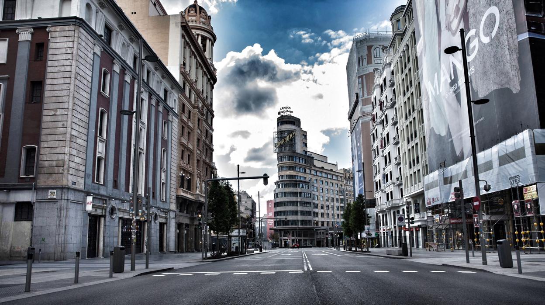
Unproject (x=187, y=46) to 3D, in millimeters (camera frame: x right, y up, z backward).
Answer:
(-11396, 14282, -57656)

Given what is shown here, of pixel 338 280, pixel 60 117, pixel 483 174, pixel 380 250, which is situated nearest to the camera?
pixel 338 280

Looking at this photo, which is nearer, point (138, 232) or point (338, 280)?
point (338, 280)

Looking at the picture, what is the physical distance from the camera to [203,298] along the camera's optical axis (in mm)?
9156

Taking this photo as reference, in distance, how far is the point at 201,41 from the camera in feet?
236

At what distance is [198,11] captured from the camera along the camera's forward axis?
71.9 metres

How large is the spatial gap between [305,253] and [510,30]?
3184cm

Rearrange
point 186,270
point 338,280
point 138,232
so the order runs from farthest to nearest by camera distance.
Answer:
1. point 138,232
2. point 186,270
3. point 338,280

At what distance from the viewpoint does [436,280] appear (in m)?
12.6

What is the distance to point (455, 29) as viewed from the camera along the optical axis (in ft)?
125

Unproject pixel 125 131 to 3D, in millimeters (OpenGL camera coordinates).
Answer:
(-12766, 1807, -37250)

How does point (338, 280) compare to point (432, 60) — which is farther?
point (432, 60)

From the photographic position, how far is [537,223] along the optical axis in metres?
27.8

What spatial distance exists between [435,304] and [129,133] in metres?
34.7

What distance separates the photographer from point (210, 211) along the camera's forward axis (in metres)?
54.1

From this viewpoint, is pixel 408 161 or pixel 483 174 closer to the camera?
pixel 483 174

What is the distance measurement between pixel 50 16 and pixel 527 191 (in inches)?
1348

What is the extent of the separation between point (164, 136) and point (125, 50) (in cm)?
1319

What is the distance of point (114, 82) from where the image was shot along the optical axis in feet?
115

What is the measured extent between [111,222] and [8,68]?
13.2 metres

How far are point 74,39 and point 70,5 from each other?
2.78 metres

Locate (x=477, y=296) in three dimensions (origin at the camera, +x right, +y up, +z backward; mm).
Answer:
(4331, -3031, -9031)

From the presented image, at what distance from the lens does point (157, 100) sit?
46219mm
